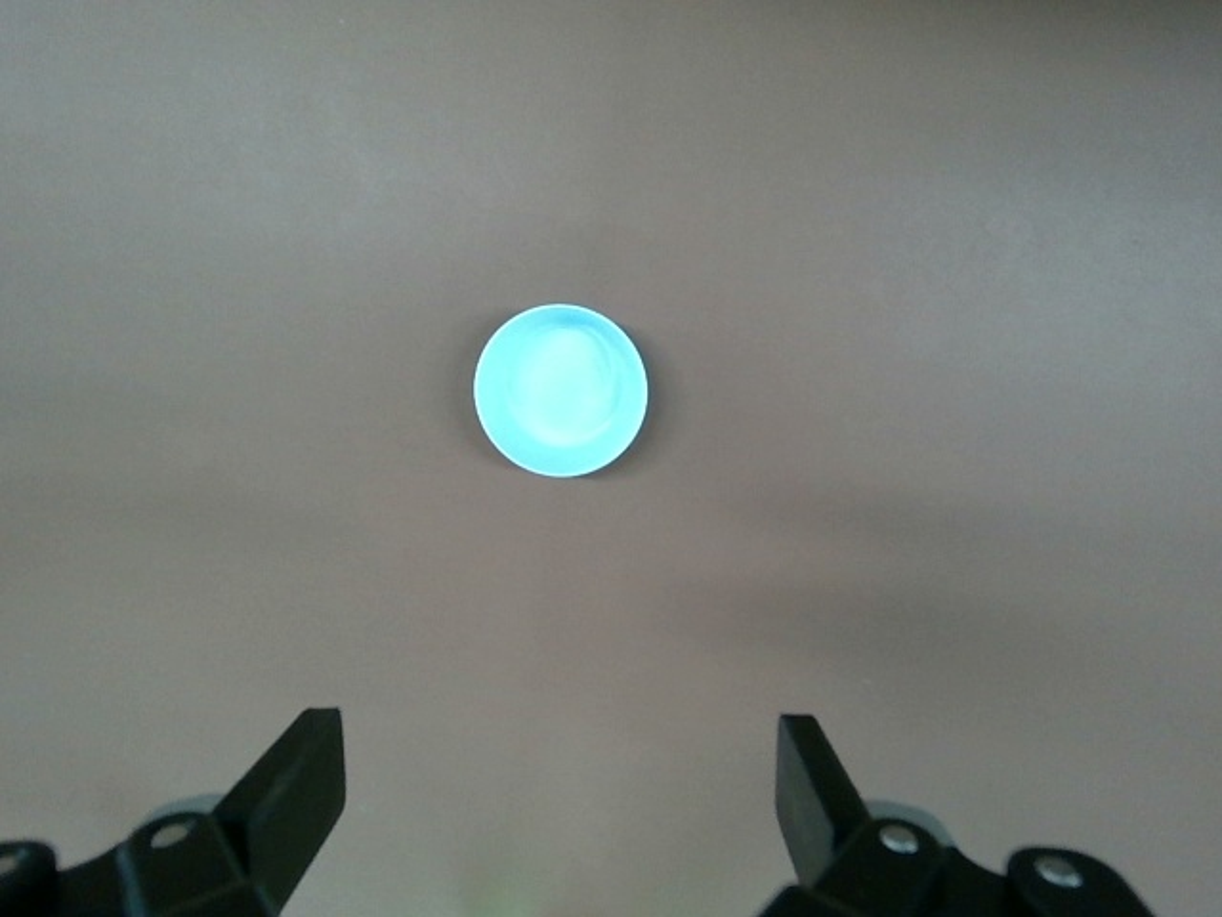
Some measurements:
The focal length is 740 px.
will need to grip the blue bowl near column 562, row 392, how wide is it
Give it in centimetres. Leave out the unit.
12.1
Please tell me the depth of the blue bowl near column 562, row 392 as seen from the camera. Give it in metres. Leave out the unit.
0.549
